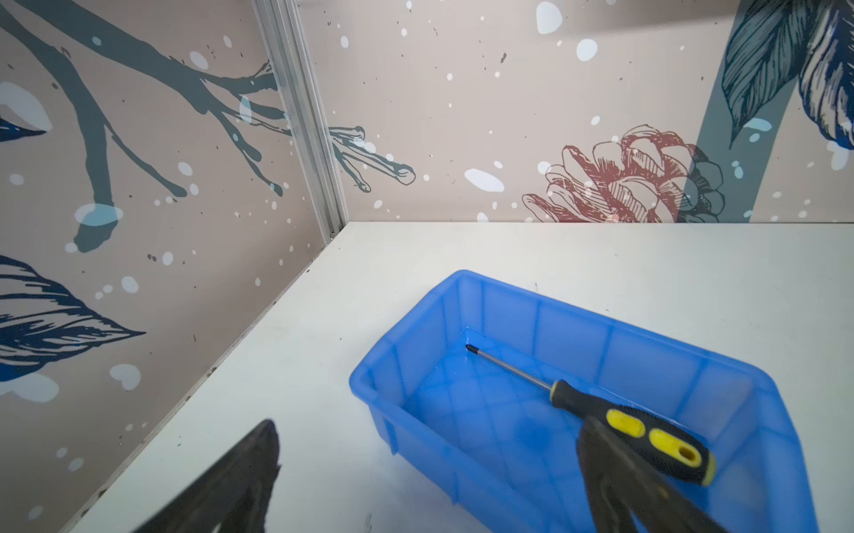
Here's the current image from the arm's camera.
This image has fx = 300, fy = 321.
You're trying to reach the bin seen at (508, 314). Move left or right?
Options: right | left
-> right
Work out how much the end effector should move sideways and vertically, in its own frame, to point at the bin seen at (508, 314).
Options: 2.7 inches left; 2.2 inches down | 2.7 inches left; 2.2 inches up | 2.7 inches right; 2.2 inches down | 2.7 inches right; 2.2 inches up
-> 2.7 inches right; 2.2 inches down
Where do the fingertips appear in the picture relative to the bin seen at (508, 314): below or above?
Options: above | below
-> below
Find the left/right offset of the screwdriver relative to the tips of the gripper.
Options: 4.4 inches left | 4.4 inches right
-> 4.4 inches right
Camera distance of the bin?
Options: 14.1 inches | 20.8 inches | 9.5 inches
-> 9.5 inches
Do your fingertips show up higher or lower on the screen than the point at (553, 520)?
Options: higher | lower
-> higher
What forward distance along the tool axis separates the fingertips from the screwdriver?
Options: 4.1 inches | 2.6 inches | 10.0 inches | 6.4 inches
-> 2.6 inches
